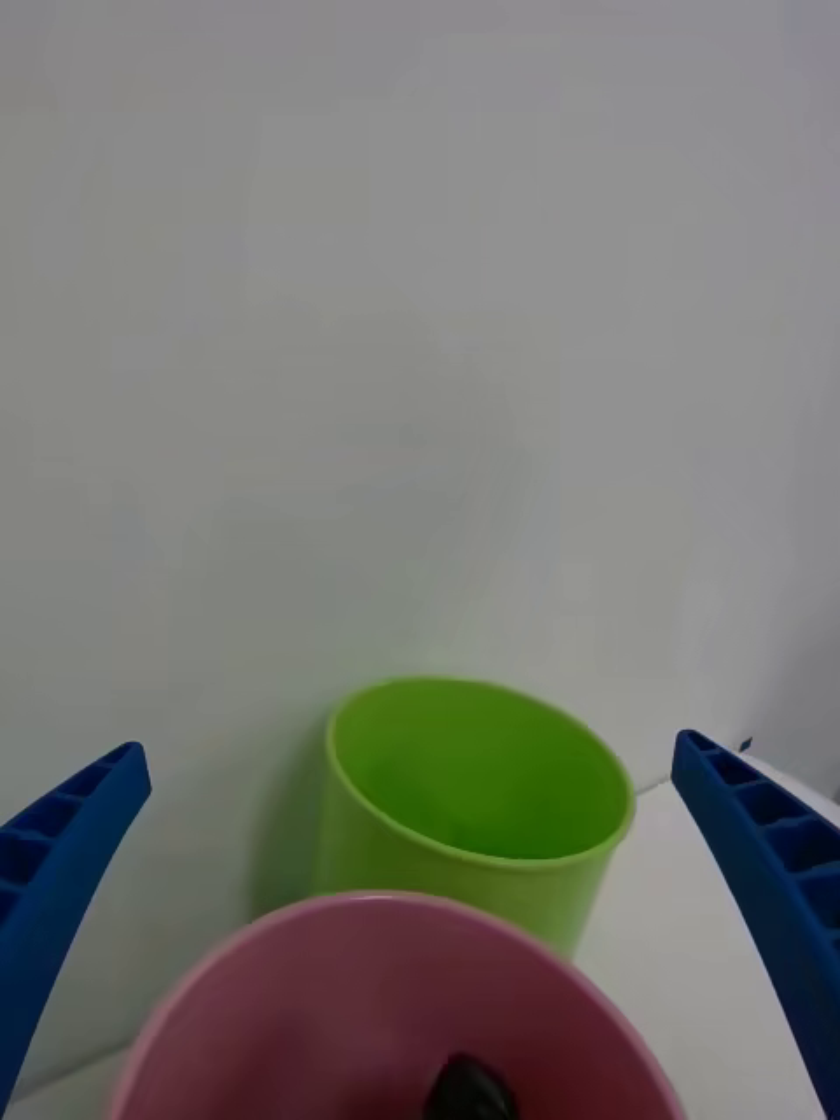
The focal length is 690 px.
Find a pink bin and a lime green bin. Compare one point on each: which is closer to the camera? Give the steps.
Pink bin: at (340, 1005), depth ≈ 27.1 cm
Lime green bin: at (515, 807), depth ≈ 45.4 cm
Depths: 27.1 < 45.4
Answer: pink bin
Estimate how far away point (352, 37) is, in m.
0.285
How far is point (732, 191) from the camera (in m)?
0.463
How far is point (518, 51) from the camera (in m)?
0.332
